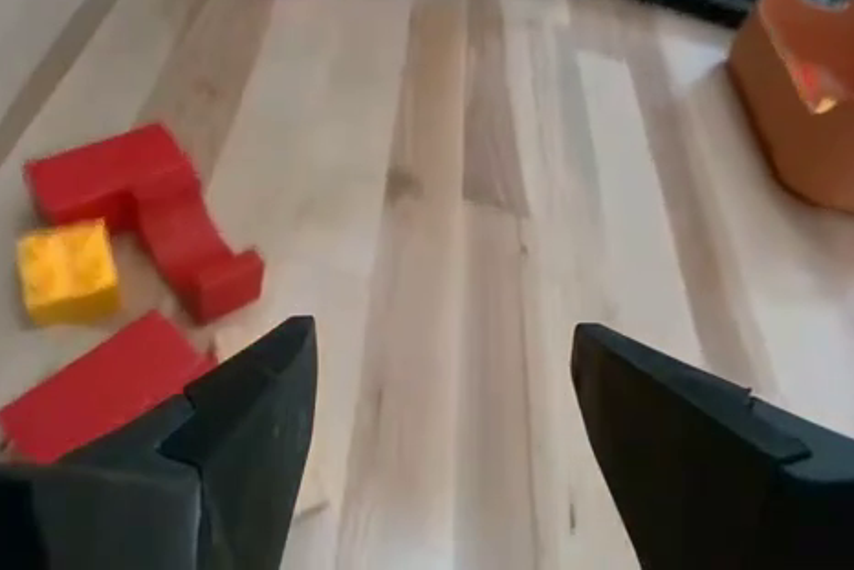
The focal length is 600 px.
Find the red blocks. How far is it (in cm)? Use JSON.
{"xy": [132, 202], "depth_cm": 25.2}
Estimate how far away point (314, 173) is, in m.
0.315
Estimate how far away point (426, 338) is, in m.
0.273
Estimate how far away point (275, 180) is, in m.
0.306
